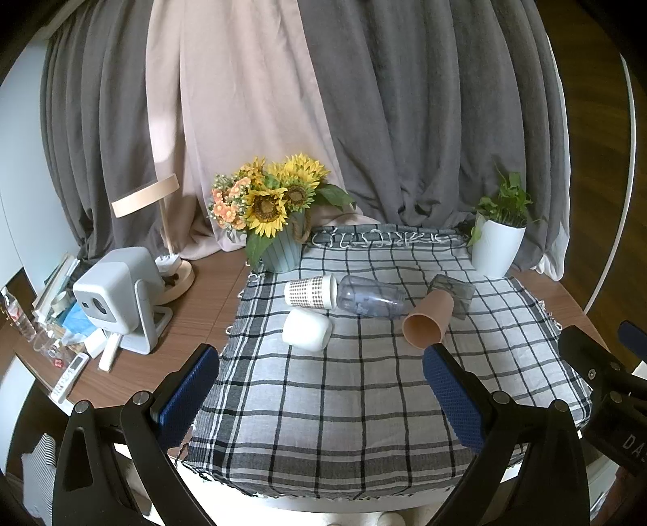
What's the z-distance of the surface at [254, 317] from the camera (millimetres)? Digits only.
481
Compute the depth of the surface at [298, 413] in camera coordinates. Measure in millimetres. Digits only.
313
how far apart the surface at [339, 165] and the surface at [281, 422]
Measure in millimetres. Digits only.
629
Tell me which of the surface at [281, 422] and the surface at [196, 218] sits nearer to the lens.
surface at [281, 422]
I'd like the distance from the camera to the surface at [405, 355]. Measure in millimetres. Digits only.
382
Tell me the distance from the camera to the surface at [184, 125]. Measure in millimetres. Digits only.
500
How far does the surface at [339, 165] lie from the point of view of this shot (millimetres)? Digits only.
649
